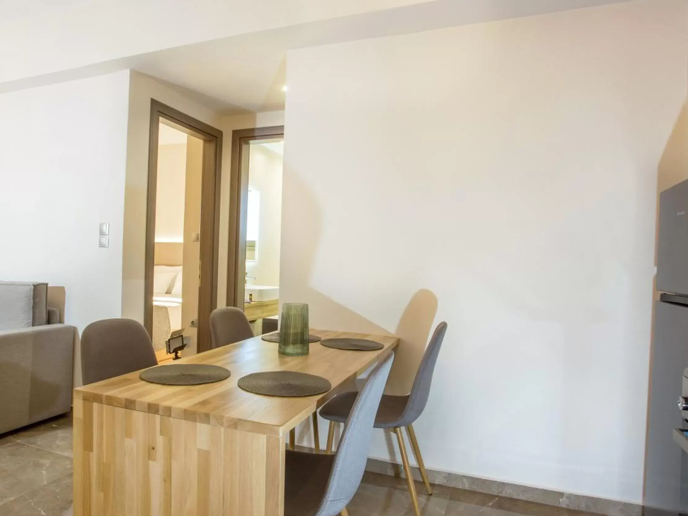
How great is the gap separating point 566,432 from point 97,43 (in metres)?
3.50

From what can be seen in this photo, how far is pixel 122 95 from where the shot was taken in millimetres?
3155

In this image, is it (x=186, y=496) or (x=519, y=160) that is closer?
(x=186, y=496)

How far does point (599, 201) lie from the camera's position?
7.67 ft

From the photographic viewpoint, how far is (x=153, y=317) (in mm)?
4866

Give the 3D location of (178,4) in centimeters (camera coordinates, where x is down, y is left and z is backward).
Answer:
(-148, 97, -277)

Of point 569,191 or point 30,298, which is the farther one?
point 30,298

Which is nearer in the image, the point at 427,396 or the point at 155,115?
the point at 427,396

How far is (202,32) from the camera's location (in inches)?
107

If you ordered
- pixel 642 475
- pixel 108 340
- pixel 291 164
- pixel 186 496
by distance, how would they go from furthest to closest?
pixel 291 164
pixel 642 475
pixel 108 340
pixel 186 496

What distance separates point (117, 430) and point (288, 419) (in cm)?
52

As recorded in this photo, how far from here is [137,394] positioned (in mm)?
1306

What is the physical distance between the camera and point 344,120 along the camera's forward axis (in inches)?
108

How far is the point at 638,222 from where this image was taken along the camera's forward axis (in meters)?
2.29

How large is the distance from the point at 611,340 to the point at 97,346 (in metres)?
2.26

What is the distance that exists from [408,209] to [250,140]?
2060mm

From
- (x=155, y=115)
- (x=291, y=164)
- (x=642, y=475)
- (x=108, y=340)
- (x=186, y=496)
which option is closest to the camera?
(x=186, y=496)

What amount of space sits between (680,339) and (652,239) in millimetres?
658

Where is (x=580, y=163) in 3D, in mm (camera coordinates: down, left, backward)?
(-441, -1108, -2366)

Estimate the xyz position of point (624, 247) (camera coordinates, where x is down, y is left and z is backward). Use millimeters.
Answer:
(-48, -1277, -2300)

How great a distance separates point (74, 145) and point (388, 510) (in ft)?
10.2

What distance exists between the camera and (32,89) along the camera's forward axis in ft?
11.4

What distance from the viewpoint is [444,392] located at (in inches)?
99.0
